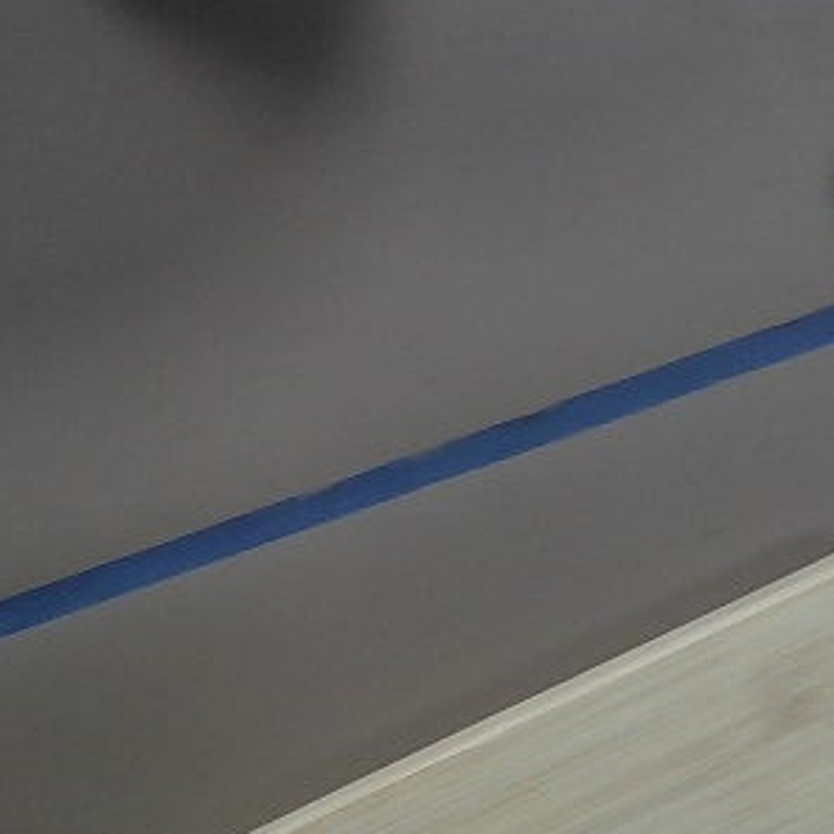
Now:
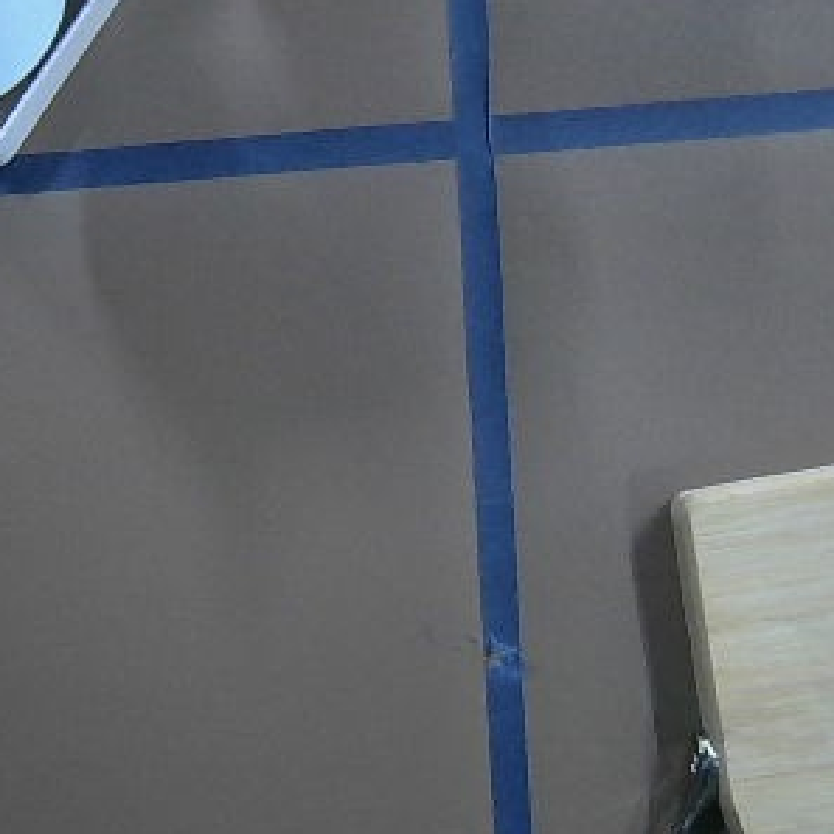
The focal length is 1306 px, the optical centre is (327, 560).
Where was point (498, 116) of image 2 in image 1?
out of view
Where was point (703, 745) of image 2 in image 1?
out of view
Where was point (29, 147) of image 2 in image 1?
out of view
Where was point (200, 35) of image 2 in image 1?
out of view
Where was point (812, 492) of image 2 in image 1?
out of view
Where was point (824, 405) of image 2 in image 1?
out of view
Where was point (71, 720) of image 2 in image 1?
out of view
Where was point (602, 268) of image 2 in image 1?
out of view
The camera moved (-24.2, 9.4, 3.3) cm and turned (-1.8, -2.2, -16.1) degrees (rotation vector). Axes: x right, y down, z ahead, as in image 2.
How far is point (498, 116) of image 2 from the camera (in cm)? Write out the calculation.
In image 1: out of view, so can't triangulate
Estimated depth ≈ 32.2 cm
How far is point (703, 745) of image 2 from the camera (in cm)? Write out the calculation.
In image 1: out of view, so can't triangulate
Estimated depth ≈ 32.2 cm
